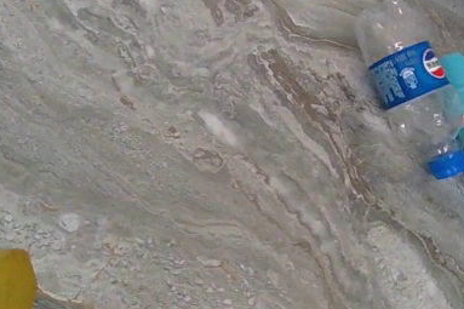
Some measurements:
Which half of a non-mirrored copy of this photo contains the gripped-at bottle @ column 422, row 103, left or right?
right
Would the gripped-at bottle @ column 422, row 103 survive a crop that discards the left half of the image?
yes
